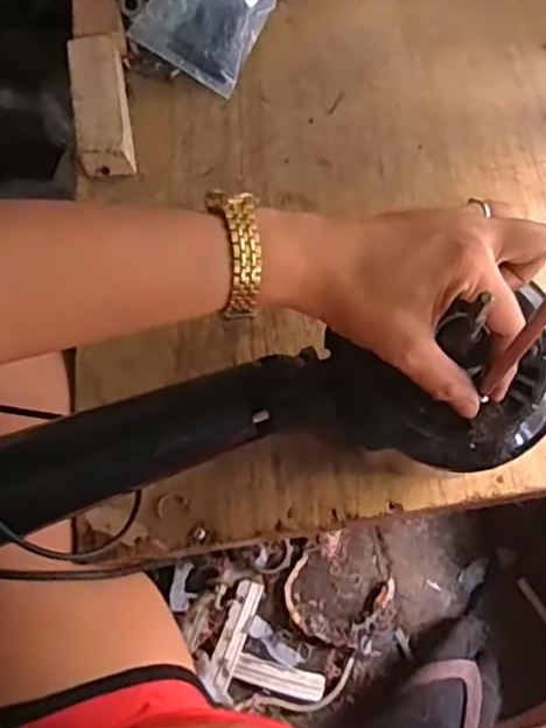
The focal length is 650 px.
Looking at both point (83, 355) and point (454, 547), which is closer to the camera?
point (83, 355)

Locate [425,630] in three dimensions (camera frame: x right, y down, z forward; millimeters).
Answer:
(167, 283, 740)

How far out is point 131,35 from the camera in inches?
22.02

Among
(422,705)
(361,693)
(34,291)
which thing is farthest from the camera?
(361,693)

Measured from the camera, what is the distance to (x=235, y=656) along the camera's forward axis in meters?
0.740

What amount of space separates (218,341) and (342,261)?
9.06 inches

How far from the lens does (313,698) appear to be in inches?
28.77

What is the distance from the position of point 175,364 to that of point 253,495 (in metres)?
0.113

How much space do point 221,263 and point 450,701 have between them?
22.56 inches

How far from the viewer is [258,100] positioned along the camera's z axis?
56.2 centimetres

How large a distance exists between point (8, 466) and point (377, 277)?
0.741ft

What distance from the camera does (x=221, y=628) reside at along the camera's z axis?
2.447ft

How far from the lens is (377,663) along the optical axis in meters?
0.741

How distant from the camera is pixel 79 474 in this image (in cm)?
38.1

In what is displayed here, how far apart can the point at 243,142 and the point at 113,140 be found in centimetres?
10.8

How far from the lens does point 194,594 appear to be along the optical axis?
0.759m

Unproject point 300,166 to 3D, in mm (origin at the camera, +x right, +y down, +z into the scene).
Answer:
(24, -171, 545)

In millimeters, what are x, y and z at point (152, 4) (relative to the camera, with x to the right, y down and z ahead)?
(-107, -319, 551)

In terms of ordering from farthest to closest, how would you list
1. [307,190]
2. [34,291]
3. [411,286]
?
1. [307,190]
2. [411,286]
3. [34,291]

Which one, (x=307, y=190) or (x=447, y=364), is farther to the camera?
(x=307, y=190)

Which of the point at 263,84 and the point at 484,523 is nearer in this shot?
the point at 263,84

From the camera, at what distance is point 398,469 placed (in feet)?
1.536

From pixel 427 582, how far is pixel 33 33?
30.70 inches
